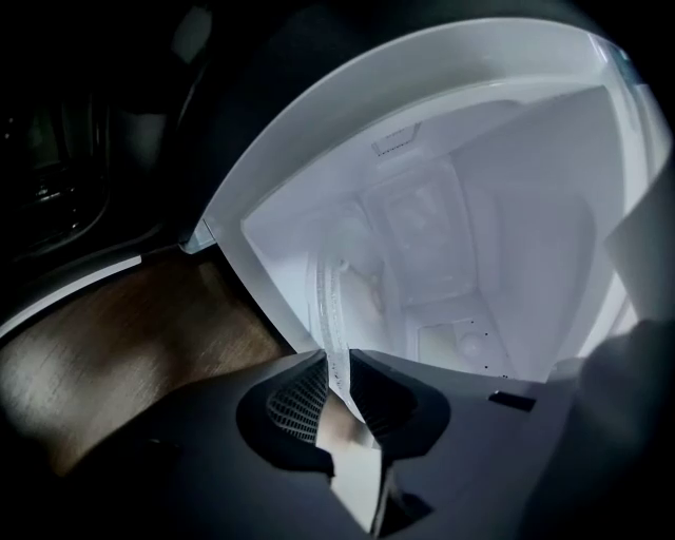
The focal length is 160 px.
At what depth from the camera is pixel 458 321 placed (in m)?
0.247

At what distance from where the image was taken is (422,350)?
0.790 ft

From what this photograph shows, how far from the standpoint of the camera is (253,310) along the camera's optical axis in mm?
113

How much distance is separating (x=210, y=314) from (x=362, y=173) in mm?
236

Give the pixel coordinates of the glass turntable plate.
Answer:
(331,307)

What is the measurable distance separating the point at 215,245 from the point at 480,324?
1.205 ft

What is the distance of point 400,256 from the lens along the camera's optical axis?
0.322 m

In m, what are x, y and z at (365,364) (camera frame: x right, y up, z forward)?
(0.016, -0.050, 0.080)

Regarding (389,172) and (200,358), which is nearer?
(200,358)

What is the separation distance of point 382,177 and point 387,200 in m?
0.048

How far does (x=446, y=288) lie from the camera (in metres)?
0.302

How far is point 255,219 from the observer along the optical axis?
7.2 centimetres

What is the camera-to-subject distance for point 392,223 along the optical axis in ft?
0.974

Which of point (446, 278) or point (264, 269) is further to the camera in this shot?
point (446, 278)

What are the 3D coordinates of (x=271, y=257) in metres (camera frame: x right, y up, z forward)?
(-0.036, 0.008, 0.084)

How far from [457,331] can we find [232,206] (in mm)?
336

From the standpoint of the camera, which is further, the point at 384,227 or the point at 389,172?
the point at 384,227

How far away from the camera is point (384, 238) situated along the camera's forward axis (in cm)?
31.6
